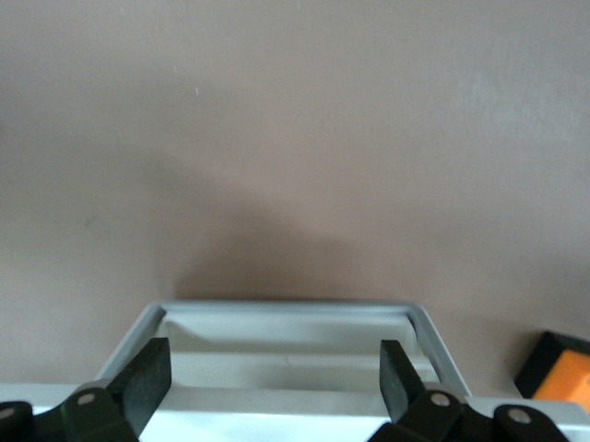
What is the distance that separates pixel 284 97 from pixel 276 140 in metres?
0.04

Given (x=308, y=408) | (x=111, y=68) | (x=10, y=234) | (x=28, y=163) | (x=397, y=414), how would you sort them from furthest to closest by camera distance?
(x=10, y=234) → (x=28, y=163) → (x=111, y=68) → (x=308, y=408) → (x=397, y=414)

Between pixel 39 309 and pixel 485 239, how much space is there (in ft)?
1.61

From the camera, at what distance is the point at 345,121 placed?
312mm

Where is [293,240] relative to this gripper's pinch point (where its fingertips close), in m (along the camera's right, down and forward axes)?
(0.006, -0.046, 0.192)

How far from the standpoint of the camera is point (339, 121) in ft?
1.02

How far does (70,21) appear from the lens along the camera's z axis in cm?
29.8

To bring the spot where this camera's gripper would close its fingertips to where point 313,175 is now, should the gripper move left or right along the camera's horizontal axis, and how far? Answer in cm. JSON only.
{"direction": "right", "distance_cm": 2.5}

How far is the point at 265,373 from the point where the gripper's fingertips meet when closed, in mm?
152

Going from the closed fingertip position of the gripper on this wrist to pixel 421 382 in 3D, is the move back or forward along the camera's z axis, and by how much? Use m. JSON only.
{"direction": "back", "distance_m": 0.047}

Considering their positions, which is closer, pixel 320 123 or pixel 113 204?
pixel 320 123

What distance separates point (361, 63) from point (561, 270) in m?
0.28

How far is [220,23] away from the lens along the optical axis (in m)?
0.29

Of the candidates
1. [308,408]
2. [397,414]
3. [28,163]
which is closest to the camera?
[397,414]

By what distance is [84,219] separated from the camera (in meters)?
0.36

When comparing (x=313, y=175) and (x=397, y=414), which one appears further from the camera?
(x=313, y=175)

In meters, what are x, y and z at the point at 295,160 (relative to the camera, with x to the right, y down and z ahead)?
(-0.002, -0.059, 0.327)

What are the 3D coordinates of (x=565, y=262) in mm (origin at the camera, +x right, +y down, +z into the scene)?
(261, 37, 345)

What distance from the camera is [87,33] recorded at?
300 millimetres

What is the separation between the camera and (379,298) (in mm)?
373

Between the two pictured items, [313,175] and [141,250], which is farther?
[141,250]

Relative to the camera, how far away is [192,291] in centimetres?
38.5

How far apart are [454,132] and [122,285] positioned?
368mm

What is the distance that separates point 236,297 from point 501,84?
0.32m

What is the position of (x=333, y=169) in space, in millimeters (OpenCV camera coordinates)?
(32, -50, 328)

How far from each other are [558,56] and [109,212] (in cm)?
42.3

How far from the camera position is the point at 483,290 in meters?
0.36
